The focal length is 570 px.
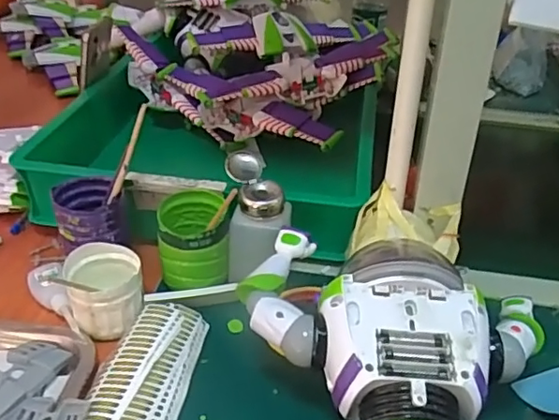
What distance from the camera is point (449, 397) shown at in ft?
1.229

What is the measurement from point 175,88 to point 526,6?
0.520 metres

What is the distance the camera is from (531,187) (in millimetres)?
1437

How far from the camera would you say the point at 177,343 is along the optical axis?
0.470m

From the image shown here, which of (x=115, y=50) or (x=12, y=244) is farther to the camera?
(x=115, y=50)

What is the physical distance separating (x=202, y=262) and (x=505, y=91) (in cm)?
72.3

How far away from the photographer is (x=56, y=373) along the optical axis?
470 mm

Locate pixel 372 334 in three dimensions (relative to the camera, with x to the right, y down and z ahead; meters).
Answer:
(0.063, 0.084, 0.388)

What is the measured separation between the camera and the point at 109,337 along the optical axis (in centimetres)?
50.1

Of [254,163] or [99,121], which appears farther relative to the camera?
[99,121]

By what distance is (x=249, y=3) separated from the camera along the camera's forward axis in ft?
2.932

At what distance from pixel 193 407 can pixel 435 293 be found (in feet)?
0.662

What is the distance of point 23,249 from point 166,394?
10.47 inches

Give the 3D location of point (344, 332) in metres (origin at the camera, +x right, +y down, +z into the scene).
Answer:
(0.044, 0.083, 0.389)

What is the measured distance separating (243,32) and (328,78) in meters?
0.177

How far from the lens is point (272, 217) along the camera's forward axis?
516 mm

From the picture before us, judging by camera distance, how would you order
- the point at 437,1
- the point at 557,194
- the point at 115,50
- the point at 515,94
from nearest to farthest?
1. the point at 437,1
2. the point at 115,50
3. the point at 515,94
4. the point at 557,194

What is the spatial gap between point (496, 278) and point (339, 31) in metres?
0.551

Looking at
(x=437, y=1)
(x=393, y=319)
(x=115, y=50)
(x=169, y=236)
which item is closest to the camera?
(x=393, y=319)

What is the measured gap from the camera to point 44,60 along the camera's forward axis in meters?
0.971

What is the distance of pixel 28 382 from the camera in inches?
17.90

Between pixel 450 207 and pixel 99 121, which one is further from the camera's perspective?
pixel 99 121

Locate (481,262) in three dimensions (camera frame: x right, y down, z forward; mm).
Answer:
(554, 145, 1558)
